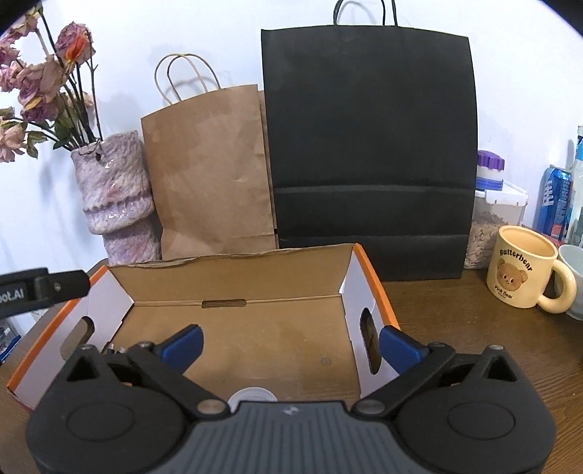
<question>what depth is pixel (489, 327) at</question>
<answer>The distance between the lens and pixel (489, 327) is 24.5cm.</answer>
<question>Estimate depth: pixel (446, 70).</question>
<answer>Pixel (446, 70) has a depth from the camera of 21.3cm.</answer>
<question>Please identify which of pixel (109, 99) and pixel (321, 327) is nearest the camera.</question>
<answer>Measured from the camera, the closer of pixel (109, 99) and pixel (321, 327) is pixel (321, 327).</answer>
